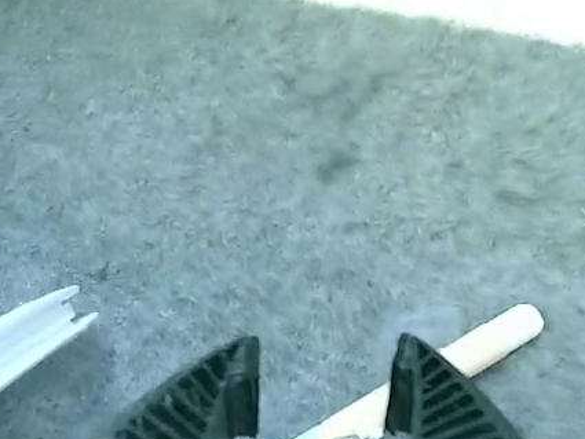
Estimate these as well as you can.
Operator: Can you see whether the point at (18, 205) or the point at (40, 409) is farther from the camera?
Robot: point at (18, 205)
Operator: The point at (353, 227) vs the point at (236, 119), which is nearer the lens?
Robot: point at (353, 227)
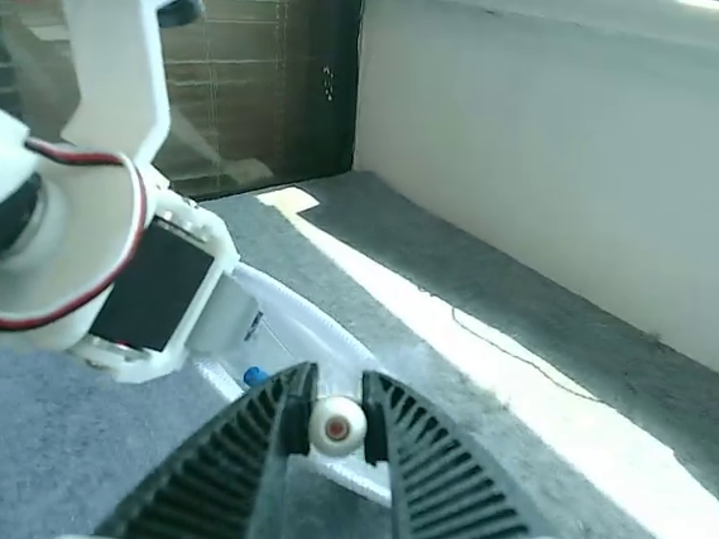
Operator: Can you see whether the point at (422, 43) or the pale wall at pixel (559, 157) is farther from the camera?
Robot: point at (422, 43)
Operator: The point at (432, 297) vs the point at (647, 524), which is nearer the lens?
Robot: point at (647, 524)
